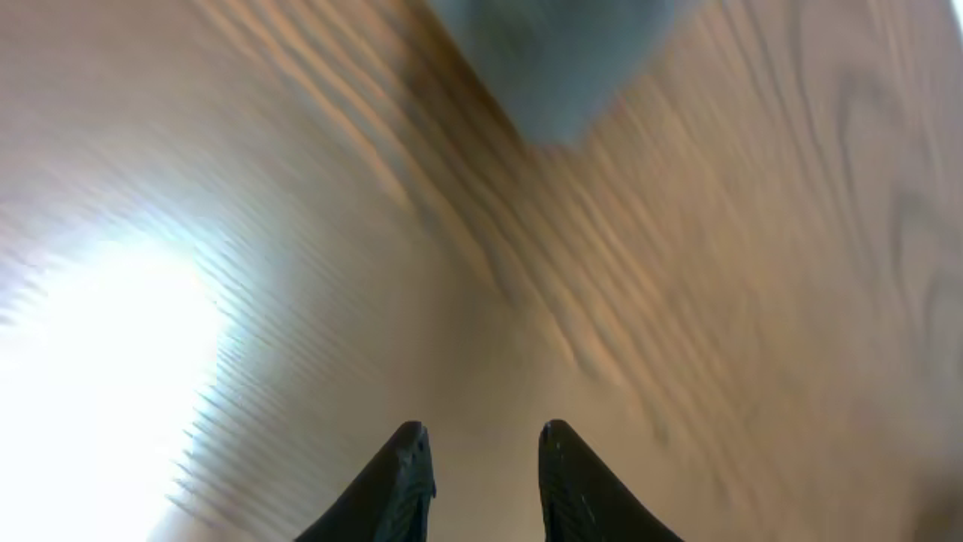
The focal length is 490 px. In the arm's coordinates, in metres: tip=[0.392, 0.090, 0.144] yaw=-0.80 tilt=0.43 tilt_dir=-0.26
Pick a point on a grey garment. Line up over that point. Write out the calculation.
Grey garment: at (552, 51)
Where the gripper would land: (366, 269)
Offset right in the image ≈ 0.095 m
Offset up in the image ≈ 0.103 m
Image right, in the arm's axes = (cos(yaw), sin(yaw)) = (cos(-0.80), sin(-0.80)) = (0.697, -0.717)
Image up, in the arm's axes = (-sin(yaw), cos(yaw)) = (0.717, 0.697)
Move = offset right × image right + offset up × image up = 0.095 × (0.697, -0.717) + 0.103 × (0.717, 0.697) = (0.140, 0.004) m
New position = tip + move = (0.392, 0.090) + (0.140, 0.004) = (0.532, 0.094) m
Length of the move = √(0.140² + 0.004²) = 0.140 m
Already lined up (within 0.02 m)? 0.140 ≥ 0.02, so no
